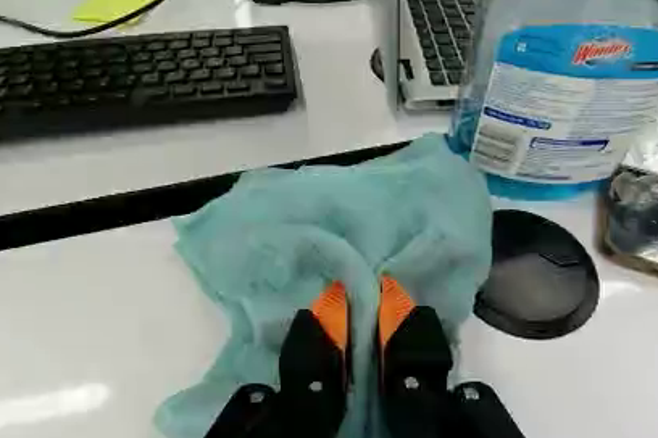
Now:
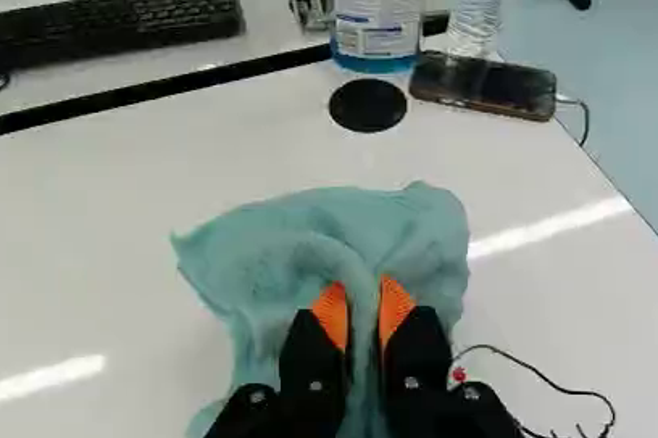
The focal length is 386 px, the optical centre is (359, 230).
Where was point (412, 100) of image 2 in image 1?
[606, 267]
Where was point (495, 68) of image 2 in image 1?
out of view
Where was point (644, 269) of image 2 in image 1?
out of view
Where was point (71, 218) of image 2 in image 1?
out of view
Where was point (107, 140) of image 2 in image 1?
[43, 312]
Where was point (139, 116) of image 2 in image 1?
[110, 261]
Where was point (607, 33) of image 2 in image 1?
out of view
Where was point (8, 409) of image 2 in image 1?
out of view
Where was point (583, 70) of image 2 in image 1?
out of view
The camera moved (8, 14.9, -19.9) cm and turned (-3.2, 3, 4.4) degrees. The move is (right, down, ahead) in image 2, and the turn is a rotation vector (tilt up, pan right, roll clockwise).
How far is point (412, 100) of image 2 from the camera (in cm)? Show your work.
In image 1: (606, 267)
Lens distortion: small
Corrected for the turn = (606, 267) rotated by (3.2, -3, -4.4) degrees = (579, 227)
Disparity in x = 579 - 412 = 167 px
Pixels from centre = 579 - 359 = 220 px
Depth = (focal length · move right - pixels from centre · move ahead) / disparity = (386 · 8 - 220 · (-19.9)) / 167 = (3088 - (-4378)) / 167 = 7466 / 167 = 44.7 cm
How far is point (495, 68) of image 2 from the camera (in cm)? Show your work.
In image 1: out of view, so can't triangulate
Estimated depth ≈ 45.9 cm
